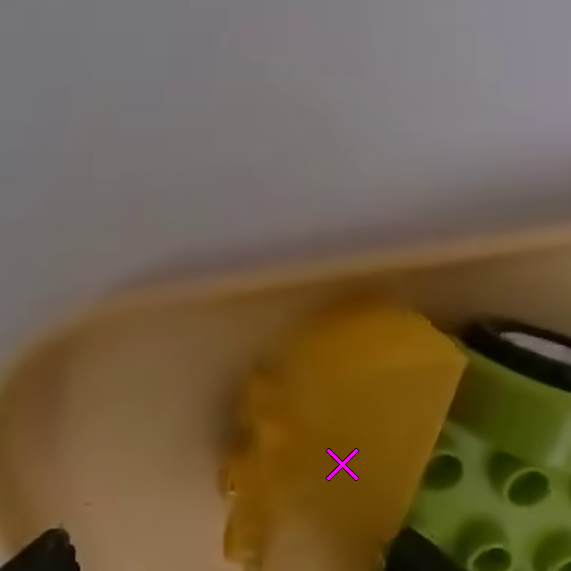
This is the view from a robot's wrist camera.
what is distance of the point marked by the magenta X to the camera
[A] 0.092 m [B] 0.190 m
A
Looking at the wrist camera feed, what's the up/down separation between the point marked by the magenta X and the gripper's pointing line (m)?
Up: 0.016 m
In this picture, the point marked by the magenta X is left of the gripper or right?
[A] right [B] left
A
